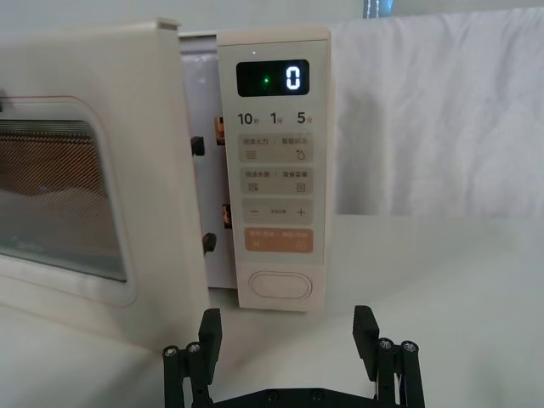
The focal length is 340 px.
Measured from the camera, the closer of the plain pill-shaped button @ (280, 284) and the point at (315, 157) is the point at (315, 157).
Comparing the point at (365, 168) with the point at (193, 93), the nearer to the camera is the point at (193, 93).
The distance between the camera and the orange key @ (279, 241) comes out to 29 cm.
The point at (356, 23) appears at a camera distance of 55 cm.
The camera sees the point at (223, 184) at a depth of 28 cm.
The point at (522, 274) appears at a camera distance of 38 cm.
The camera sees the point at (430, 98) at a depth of 57 cm.
